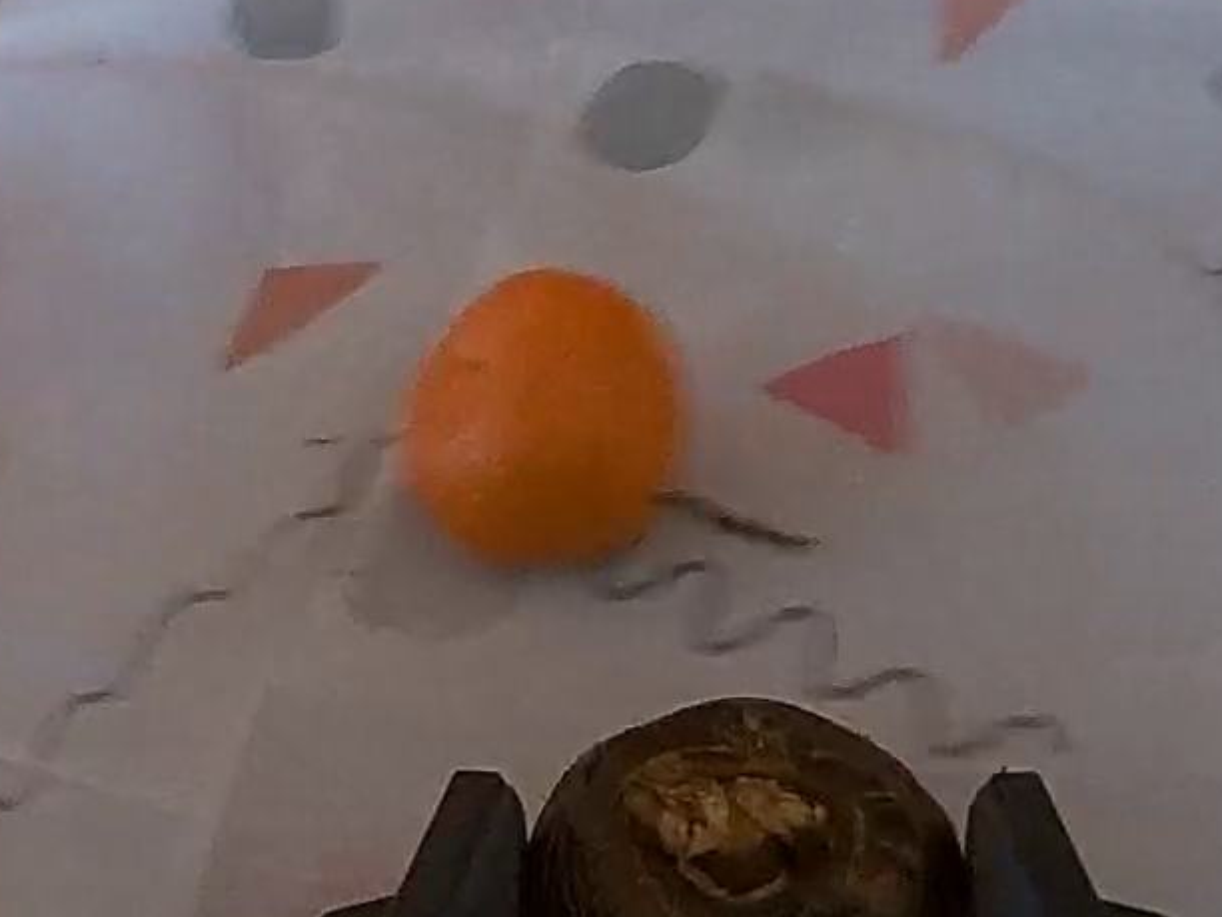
If a bug swapped left and right in a detector, which object would it wrongly call the right one, the dark brown round root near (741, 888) or the orange near (542, 418)?
the orange
Picture this frame reflected across its horizontal center line. On which side of the dark brown round root, left or right, does the orange near (542, 418) land?
left
Flicking between left and right images of a stereo camera here, which would appear to jump more: the orange near (542, 418) or the dark brown round root?
the dark brown round root
